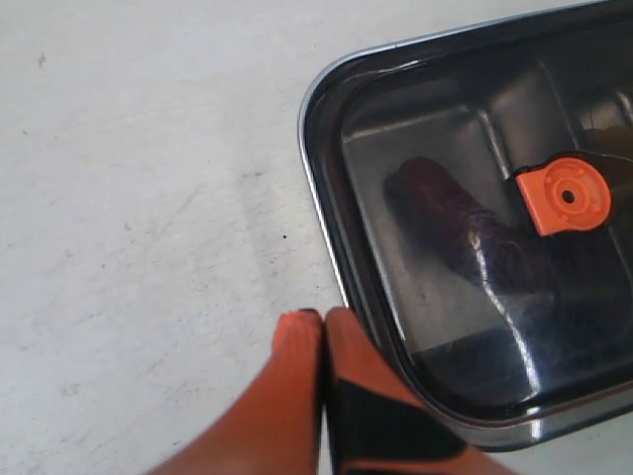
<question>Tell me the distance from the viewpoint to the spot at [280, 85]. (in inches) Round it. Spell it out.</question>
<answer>Ten inches.</answer>
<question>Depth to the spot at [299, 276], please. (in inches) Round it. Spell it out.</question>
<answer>Ten inches.</answer>
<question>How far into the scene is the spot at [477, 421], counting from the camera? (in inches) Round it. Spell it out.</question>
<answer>Seven inches.</answer>
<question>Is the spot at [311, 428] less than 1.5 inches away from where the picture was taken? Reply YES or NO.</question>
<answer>NO.</answer>
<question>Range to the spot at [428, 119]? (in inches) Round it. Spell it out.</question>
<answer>Ten inches.</answer>
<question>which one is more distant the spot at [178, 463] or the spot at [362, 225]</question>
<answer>The spot at [362, 225].</answer>
